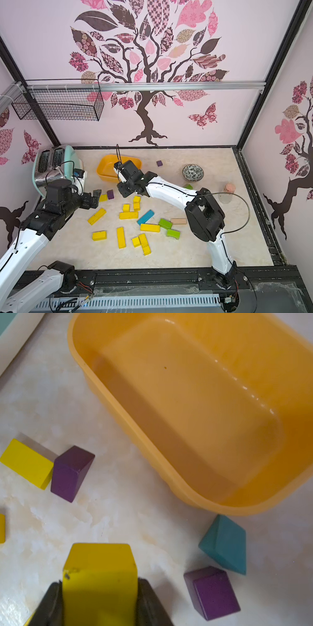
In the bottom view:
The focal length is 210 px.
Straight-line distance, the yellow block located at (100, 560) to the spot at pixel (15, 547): 16.9 centimetres.
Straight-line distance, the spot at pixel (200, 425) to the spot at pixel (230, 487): 7.1 centimetres.
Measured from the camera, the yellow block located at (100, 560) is 8.8 centimetres away.
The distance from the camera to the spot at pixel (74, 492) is 20.9 centimetres.
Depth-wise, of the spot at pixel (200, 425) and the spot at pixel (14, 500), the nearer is the spot at pixel (14, 500).
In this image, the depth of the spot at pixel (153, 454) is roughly 17.6 centimetres.
